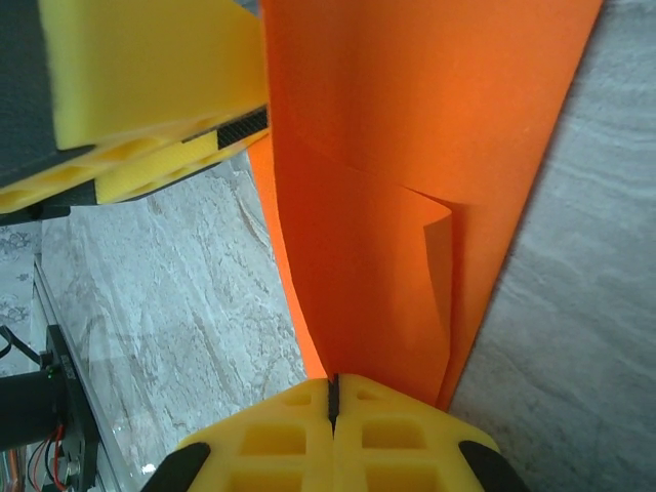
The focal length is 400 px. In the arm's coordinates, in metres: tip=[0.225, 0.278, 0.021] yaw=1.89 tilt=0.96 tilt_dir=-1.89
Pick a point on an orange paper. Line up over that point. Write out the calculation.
Orange paper: at (415, 108)
Where the gripper would land: (358, 390)
Error right in the picture ≈ 0.023 m
Error up in the picture ≈ 0.063 m
Picture right, in the arm's axes = (cos(yaw), sin(yaw)) = (cos(1.89), sin(1.89)) = (-0.314, 0.949)
Picture up, in the arm's axes = (-sin(yaw), cos(yaw)) = (-0.949, -0.314)
Move = error right · picture right + error up · picture up = 0.023 · (-0.314, 0.949) + 0.063 · (-0.949, -0.314) = (-0.067, 0.002) m
Target = tip + move = (0.225, 0.278) + (-0.067, 0.002) = (0.158, 0.280) m
Length of the move = √((-0.067)² + 0.002²) = 0.067 m
Lined up to begin with (within 0.02 m)? 0.067 ≥ 0.02, so no
